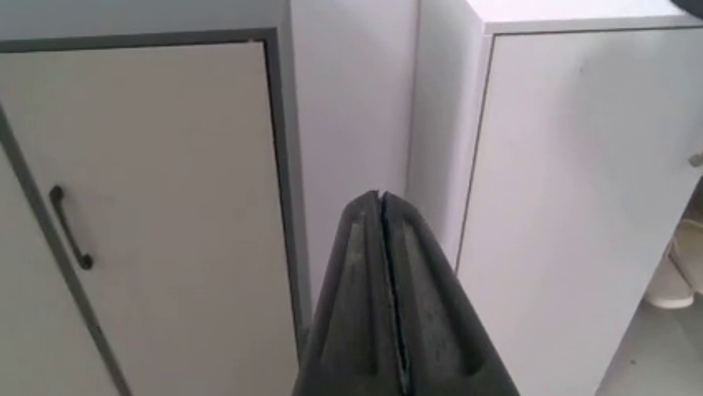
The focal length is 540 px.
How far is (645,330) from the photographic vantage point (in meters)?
0.927

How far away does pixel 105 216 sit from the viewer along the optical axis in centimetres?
53.1

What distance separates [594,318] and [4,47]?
684mm

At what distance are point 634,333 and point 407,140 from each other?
20.57 inches

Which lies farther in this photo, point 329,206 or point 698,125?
point 329,206

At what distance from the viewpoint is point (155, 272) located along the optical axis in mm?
578

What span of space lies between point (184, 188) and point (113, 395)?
0.362 meters

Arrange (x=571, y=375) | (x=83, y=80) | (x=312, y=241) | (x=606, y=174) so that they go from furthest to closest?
1. (x=312, y=241)
2. (x=571, y=375)
3. (x=606, y=174)
4. (x=83, y=80)

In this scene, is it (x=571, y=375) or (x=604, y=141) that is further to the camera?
(x=571, y=375)

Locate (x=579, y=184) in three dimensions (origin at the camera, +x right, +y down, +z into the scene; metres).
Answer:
(0.228, -0.013, 0.550)

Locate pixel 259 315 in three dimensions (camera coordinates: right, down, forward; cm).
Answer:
(-10.8, 13.8, 62.8)

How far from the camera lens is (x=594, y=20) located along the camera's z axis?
0.455 metres

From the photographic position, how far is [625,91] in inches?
19.42

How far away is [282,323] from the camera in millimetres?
641

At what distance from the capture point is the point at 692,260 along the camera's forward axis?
30.18 inches

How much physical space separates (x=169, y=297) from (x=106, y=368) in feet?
0.528

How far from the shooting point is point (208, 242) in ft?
1.834

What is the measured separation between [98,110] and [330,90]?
359 mm

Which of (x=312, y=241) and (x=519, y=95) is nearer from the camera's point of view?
(x=519, y=95)

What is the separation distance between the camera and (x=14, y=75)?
44.1cm

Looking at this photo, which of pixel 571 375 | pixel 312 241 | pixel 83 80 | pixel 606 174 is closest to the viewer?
pixel 83 80

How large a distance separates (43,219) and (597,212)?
563mm

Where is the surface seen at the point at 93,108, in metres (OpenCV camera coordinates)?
(-0.221, -0.076, 0.464)
